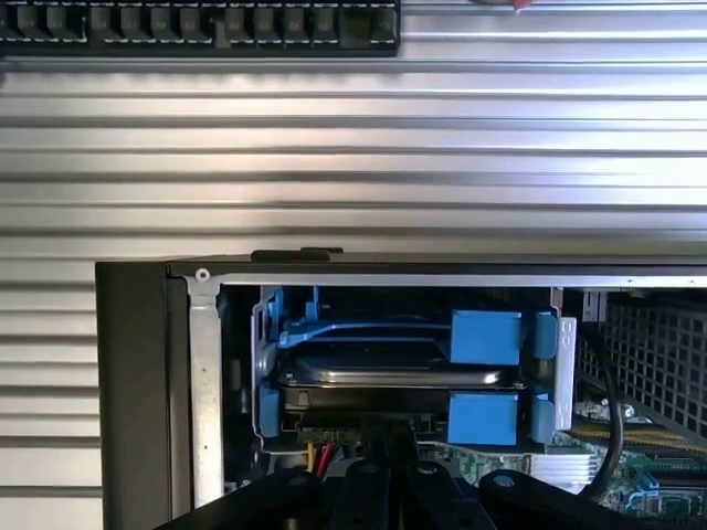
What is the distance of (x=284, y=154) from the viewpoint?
0.323m

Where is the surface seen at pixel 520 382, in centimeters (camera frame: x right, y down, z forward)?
(6.8, 4.6, 17.5)

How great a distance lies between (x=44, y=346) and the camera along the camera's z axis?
13.10 inches

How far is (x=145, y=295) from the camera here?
0.152 metres

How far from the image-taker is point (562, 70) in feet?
1.039

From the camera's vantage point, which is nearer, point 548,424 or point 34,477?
point 548,424

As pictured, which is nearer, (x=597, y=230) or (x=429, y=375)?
(x=429, y=375)

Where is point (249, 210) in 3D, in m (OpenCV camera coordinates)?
(-0.078, -0.045, 0.327)

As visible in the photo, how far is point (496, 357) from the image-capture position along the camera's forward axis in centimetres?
16.7

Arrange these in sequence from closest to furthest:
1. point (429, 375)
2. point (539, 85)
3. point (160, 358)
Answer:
point (160, 358)
point (429, 375)
point (539, 85)

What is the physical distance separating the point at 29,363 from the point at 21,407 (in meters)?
0.036

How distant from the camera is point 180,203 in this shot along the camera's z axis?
32.7 cm

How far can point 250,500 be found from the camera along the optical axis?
8.9cm

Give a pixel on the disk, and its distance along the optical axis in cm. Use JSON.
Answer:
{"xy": [386, 374], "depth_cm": 17.6}

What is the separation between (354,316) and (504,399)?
0.233 ft

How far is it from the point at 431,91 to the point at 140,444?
0.942 feet

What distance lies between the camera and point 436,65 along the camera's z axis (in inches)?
12.48

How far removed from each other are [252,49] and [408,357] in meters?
0.241
